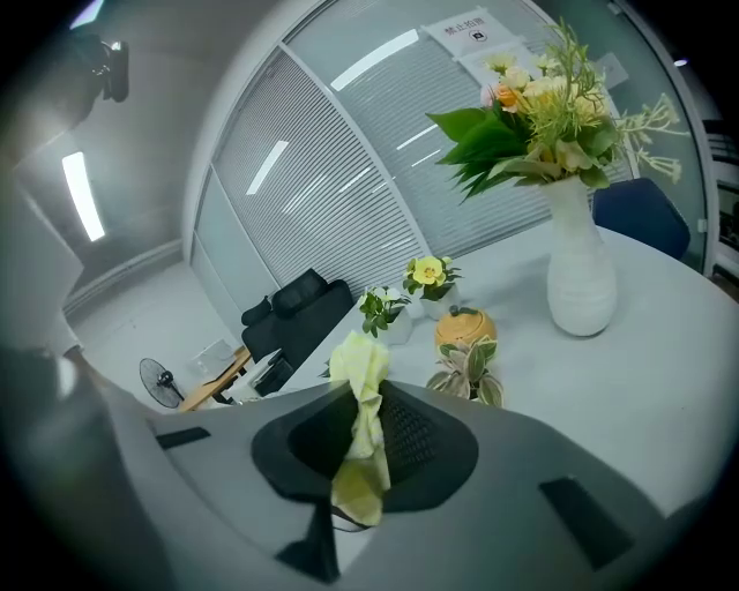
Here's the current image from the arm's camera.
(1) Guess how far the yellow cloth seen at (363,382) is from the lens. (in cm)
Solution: 9.8
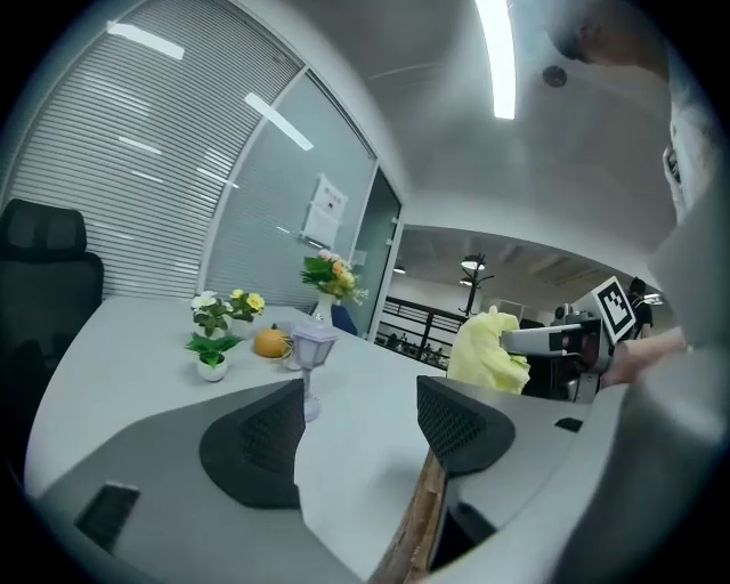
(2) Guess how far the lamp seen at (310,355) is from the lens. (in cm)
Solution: 25.1
